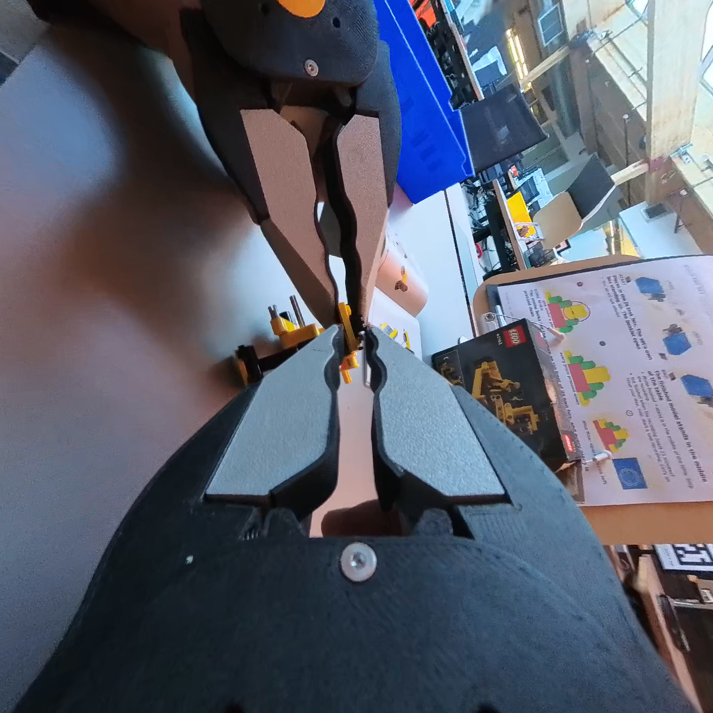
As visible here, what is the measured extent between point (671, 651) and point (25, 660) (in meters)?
1.956

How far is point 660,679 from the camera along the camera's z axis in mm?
41

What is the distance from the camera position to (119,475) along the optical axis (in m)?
0.122

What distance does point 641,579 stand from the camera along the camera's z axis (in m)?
1.280

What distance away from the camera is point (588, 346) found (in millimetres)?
376

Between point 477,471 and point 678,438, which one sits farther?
point 678,438

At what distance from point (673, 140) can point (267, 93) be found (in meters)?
7.788

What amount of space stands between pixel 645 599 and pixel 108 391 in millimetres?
1869

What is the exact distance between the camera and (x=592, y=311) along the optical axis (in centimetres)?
38.8

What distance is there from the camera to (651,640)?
3.803 feet

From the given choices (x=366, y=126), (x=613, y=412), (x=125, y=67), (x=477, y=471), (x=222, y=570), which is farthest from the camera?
(x=613, y=412)

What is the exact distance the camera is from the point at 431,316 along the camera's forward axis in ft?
1.446

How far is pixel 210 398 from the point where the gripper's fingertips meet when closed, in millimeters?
86

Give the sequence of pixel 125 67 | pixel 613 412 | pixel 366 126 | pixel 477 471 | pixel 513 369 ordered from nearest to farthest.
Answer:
pixel 477 471
pixel 366 126
pixel 125 67
pixel 513 369
pixel 613 412

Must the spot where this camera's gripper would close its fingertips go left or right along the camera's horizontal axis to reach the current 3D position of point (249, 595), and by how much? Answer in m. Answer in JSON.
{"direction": "left", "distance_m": 0.016}

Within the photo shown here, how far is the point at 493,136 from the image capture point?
1.421m

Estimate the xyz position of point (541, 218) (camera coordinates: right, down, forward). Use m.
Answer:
(1.247, -0.929, 2.015)

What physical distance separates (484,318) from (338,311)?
1.018 ft

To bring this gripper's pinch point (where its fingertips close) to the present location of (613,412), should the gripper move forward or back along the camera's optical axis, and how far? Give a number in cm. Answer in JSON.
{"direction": "forward", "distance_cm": 19.3}

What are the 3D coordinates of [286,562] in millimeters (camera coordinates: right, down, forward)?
(-12, 34, 49)

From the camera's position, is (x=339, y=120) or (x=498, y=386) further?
(x=498, y=386)

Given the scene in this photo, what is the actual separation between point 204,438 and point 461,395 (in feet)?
0.240

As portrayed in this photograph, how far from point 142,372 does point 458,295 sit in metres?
0.546

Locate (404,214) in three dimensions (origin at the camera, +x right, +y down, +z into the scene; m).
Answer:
(0.076, -0.224, 0.473)

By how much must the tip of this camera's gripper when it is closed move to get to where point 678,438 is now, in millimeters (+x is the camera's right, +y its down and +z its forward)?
(349, 103, 171)

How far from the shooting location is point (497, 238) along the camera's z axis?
84.10 inches

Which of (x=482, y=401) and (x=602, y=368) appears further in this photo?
(x=602, y=368)
